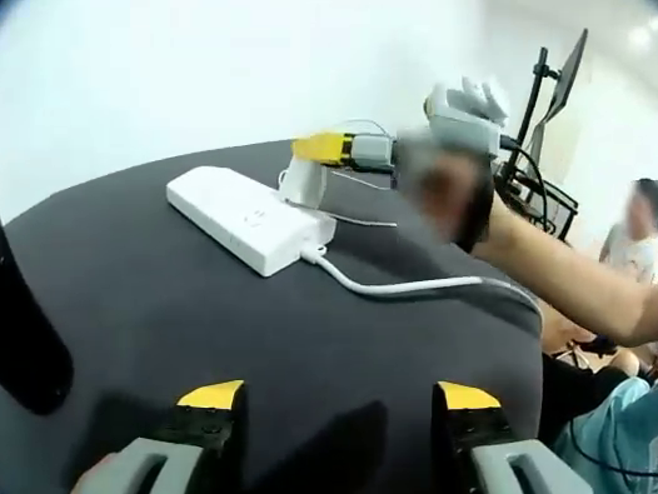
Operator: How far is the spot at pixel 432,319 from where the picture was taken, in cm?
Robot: 21.2cm
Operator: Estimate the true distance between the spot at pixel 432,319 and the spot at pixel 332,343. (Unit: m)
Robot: 0.096m
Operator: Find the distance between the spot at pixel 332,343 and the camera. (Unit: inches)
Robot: 6.9in
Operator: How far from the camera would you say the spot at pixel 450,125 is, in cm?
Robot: 17.9cm
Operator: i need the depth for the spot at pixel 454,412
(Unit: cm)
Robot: 7.4cm
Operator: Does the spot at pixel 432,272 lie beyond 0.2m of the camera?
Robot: yes
